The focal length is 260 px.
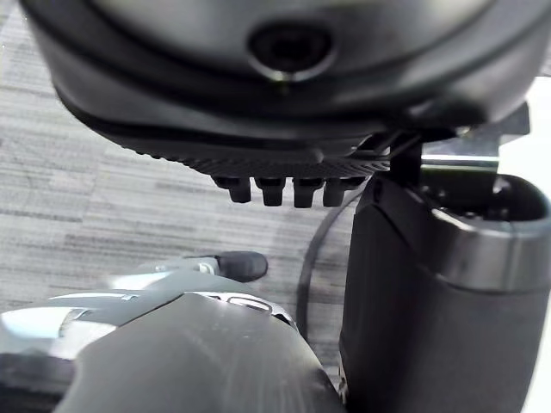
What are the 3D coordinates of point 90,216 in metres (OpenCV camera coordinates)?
(-0.421, -0.010, 0.550)

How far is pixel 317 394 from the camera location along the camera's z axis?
70mm

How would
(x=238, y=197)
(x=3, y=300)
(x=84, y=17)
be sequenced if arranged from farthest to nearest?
(x=3, y=300) > (x=238, y=197) > (x=84, y=17)

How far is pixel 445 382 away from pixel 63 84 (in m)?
0.091

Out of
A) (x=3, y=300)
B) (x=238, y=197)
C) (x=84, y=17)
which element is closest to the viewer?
(x=84, y=17)

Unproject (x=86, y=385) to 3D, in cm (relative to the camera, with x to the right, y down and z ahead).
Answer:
(-4.5, 3.7, 5.7)

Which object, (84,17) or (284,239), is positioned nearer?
(84,17)

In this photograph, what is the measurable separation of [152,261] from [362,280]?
58.3cm

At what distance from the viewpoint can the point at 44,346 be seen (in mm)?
79

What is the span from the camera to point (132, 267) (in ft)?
1.796

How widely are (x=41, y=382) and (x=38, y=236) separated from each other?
652 millimetres

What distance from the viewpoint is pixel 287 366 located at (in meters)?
0.080

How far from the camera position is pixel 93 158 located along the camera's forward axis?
1.861 feet

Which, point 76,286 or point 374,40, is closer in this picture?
point 374,40

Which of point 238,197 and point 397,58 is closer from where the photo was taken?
point 397,58

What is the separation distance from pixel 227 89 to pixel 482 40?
0.042m

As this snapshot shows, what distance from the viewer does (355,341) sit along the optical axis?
2.63 inches

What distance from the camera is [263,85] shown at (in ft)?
0.154

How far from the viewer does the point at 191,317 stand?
9.4cm

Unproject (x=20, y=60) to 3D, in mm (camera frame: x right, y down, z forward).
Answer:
(-616, -370, 567)

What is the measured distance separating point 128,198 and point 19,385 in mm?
586

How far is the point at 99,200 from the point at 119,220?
6.3 centimetres

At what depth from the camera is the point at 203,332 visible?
82mm
